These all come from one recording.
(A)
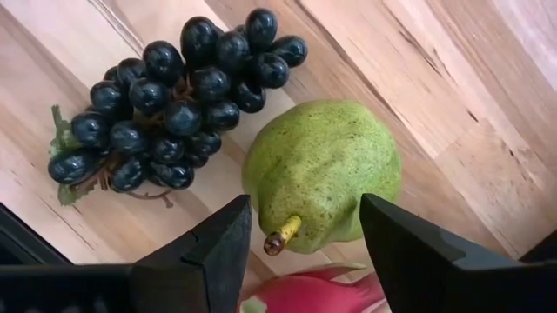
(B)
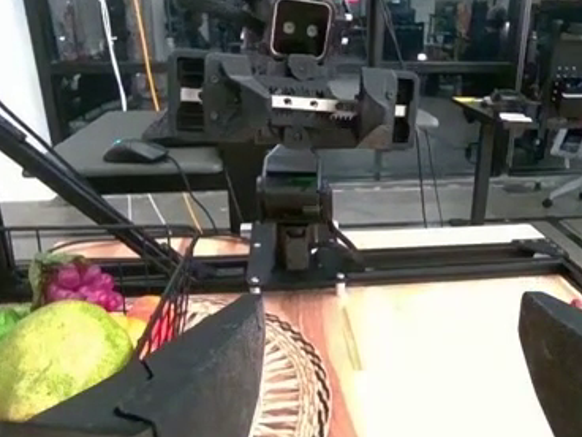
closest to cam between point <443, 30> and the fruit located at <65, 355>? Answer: The fruit located at <65, 355>.
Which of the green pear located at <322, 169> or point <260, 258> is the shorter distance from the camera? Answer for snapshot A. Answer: The green pear located at <322, 169>.
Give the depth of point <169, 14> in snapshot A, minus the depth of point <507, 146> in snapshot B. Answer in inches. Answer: -127.1 inches.
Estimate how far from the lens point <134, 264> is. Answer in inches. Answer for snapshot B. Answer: Roughly 26.6 inches.
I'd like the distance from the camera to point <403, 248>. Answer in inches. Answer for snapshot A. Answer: Roughly 3.0 inches.
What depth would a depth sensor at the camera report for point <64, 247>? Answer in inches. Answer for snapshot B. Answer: Roughly 30.5 inches.
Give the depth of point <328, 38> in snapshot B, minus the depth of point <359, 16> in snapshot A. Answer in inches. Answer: 9.4 inches.
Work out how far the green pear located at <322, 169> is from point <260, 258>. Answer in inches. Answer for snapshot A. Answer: Roughly 4.4 inches.
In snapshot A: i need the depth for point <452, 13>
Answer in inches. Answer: Roughly 6.6 inches.
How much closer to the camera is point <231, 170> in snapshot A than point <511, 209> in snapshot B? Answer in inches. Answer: 116.5 inches.
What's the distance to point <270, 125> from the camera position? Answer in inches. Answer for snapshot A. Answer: Roughly 5.3 inches.
